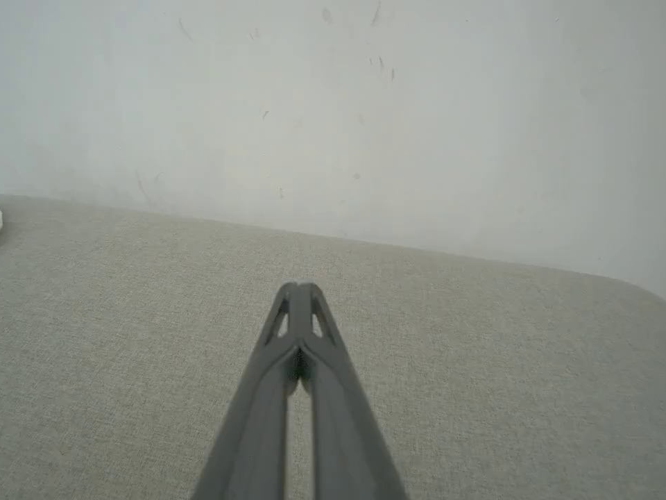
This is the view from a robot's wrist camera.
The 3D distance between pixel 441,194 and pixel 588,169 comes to 0.21m.
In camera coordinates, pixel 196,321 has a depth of 0.29m.
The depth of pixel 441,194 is 0.57m.
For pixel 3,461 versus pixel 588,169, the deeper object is pixel 588,169.
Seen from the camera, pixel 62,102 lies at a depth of 0.55m.
